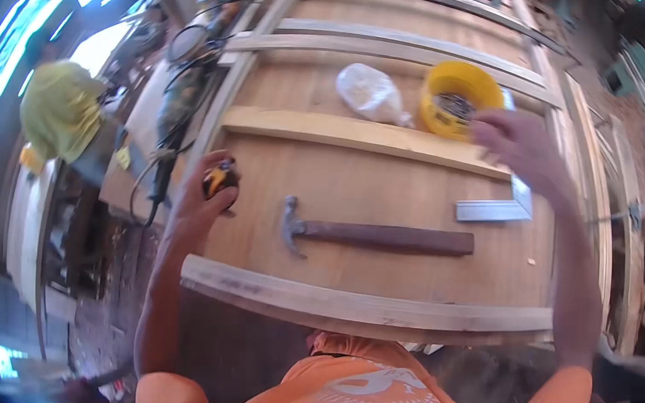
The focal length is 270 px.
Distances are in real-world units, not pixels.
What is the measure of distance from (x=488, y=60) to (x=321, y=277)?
0.618 m

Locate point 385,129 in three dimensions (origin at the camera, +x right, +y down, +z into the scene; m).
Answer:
(0.112, -0.131, 0.455)

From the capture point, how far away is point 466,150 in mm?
441

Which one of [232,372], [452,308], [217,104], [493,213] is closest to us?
[452,308]

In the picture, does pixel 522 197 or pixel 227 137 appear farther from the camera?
pixel 227 137

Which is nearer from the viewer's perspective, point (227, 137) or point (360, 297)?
point (360, 297)

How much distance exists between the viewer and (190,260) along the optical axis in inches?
17.17

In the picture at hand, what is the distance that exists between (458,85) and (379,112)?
0.761ft

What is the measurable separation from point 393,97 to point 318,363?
49.7 centimetres

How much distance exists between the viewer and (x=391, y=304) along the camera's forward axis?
37.3cm

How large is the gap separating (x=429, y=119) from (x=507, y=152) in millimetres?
220

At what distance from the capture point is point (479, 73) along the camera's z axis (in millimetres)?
411

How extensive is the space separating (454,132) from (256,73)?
1.514 feet

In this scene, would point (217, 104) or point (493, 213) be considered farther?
point (217, 104)

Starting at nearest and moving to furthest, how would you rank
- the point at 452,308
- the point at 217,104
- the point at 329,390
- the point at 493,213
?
the point at 329,390 < the point at 452,308 < the point at 493,213 < the point at 217,104

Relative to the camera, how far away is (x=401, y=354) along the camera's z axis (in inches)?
18.76

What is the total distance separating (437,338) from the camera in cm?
38.5

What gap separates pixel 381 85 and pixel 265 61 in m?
0.309

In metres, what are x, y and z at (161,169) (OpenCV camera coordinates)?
(-0.403, -0.078, 0.565)

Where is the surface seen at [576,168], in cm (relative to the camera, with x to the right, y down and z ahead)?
(58.3, -7.7, 39.7)

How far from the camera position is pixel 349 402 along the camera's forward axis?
244 millimetres

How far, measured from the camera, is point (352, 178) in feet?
1.515

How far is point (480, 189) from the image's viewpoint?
0.451 meters
